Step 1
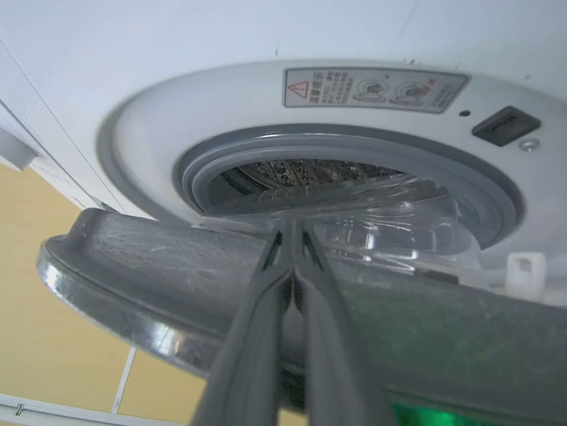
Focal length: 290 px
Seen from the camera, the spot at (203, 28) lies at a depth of 101 mm.
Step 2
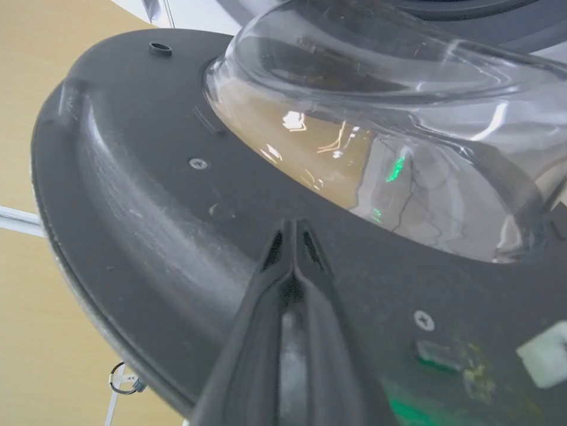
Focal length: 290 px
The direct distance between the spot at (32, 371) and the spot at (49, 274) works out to 299 mm.
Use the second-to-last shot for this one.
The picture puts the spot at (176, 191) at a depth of 313 mm.
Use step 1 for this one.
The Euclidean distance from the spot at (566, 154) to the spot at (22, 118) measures 341 mm.
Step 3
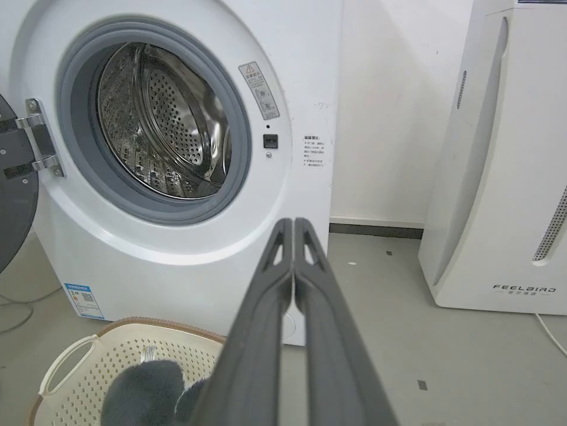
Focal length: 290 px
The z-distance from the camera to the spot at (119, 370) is 575 mm.
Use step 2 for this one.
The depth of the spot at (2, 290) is 871 mm.
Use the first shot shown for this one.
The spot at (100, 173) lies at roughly 260 mm from the camera.
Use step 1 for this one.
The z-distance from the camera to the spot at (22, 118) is 197 mm.
